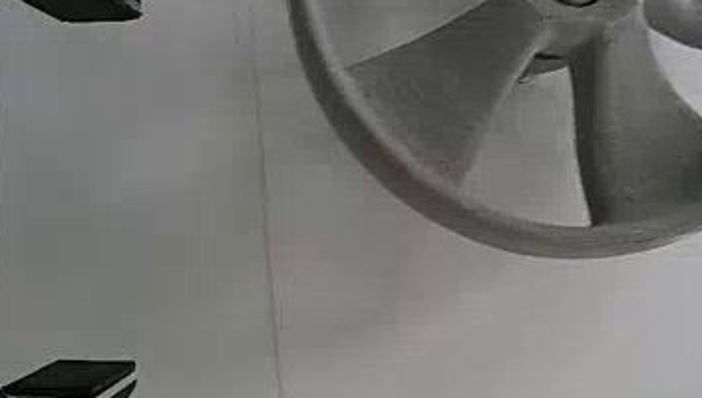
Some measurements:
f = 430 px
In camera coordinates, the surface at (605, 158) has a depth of 22.5 centimeters.
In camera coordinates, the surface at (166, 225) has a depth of 33.1 centimeters.
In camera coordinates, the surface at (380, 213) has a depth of 31.7 centimeters.
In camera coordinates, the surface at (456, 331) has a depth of 30.3 centimeters.
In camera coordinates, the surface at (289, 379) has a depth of 31.0 centimeters.
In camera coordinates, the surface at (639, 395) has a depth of 28.8 centimeters.
